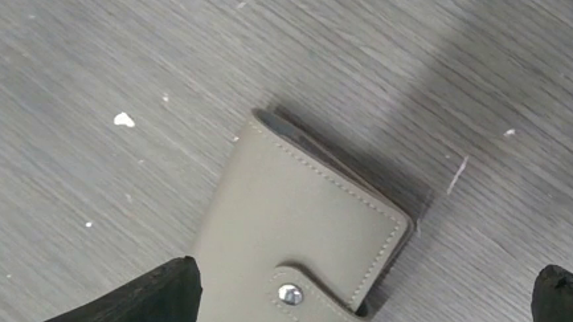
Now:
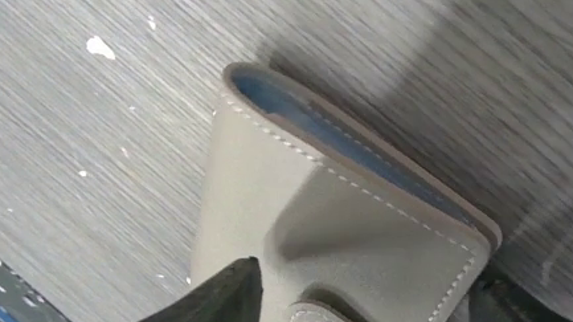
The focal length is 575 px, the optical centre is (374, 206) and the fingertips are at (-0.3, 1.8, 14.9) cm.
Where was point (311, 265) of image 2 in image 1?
[289, 238]
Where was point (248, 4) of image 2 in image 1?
[232, 79]
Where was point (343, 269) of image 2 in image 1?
[310, 240]
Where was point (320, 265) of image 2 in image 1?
[295, 237]
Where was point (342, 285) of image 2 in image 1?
[308, 252]
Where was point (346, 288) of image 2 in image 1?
[310, 254]
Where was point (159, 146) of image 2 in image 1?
[157, 187]
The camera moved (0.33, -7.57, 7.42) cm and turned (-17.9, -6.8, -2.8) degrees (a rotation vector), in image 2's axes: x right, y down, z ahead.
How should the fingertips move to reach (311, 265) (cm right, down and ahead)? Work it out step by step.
Match in image 1: (289, 238)
Lens distortion: small
With the camera's turn undone = (289, 238) rotated by (17.9, 6.8, 2.8) degrees = (360, 53)
Parallax in y = 53 - 265 = -212 px
Pixels from centre = 53 - 206 = -153 px
Depth = (focal length · move down - pixels from centre · move ahead) / parallax = (575 · (-7.57) - (-153) · 7.42) / (-212) = (-4352.75 - (-1135.26)) / (-212) = -3217.49 / (-212) = 15.2 cm
Right of the camera = (x - centre x) · depth / focal length = (311 - 374) · 15.2 / 575 = -1.7 cm
Down from the camera = (y - centre y) · depth / focal length = (265 - 206) · 15.2 / 575 = 1.6 cm
Offset = (right, down, depth) - fingertips = (-1.7, 1.6, 15.2) - (-0.3, 1.8, 14.9) = (-1.4, -0.2, 0.3) cm
Would the fingertips close on that exact spot? yes
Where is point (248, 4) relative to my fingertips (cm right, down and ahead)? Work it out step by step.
Match in image 1: (232, 79)
Lens distortion: small
With the camera's turn undone = (232, 79) rotated by (17.9, 6.8, 2.8) degrees = (301, -131)
Parallax in y = -131 - 4 = -135 px
Pixels from centre = -131 - 206 = -337 px
Depth = (focal length · move down - pixels from centre · move ahead) / parallax = (575 · (-7.57) - (-337) · 7.42) / (-135) = (-4352.75 - (-2500.54)) / (-135) = -1852.21 / (-135) = 13.7 cm
Right of the camera = (x - centre x) · depth / focal length = (248 - 374) · 13.7 / 575 = -3.0 cm
Down from the camera = (y - centre y) · depth / focal length = (4 - 206) · 13.7 / 575 = -4.8 cm
Offset = (right, down, depth) - fingertips = (-3.0, -4.8, 13.7) - (-0.3, 1.8, 14.9) = (-2.7, -6.6, -1.2) cm
Would the fingertips close on that exact spot? no
